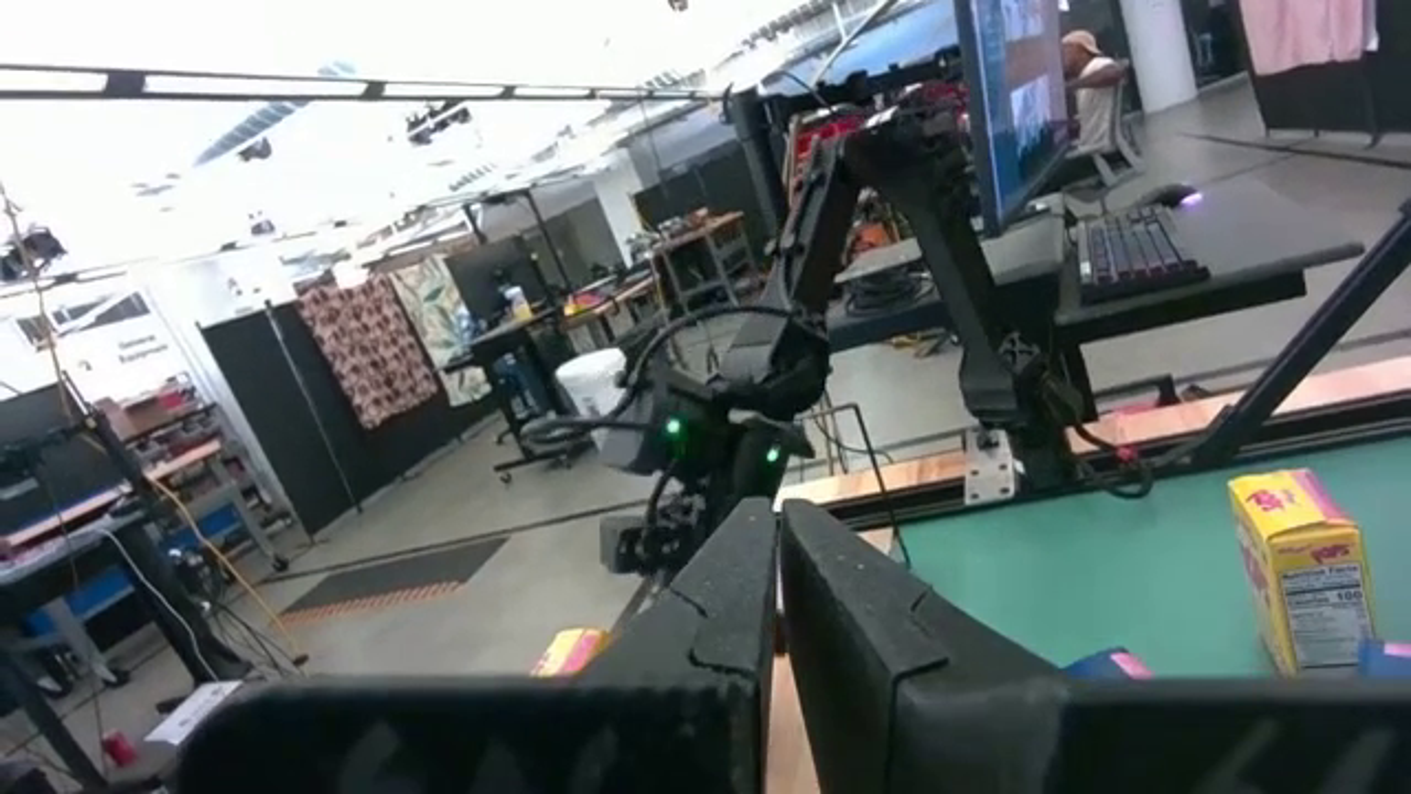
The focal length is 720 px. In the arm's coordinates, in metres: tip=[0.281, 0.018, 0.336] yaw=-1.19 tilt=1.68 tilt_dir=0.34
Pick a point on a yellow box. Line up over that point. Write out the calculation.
Yellow box: at (1301, 539)
Spot straight below the gripper: below the image
Error right in the image ≈ 0.251 m
Error up in the image ≈ 0.253 m
Image right, in the arm's axes = (cos(yaw), sin(yaw)) = (cos(-1.19), sin(-1.19)) = (0.372, -0.928)
Image up, in the arm's axes = (-sin(yaw), cos(yaw)) = (0.928, 0.372)
Move = error right · image right + error up · image up = 0.251 · (0.372, -0.928) + 0.253 · (0.928, 0.372) = (0.328, -0.139) m
Goal = tip + move = (0.281, 0.018) + (0.328, -0.139) = (0.609, -0.121) m
Length of the move = √(0.328² + (-0.139)²) = 0.356 m
Lined up before the move (within 0.02 m)? 0.356 ≥ 0.02, so no
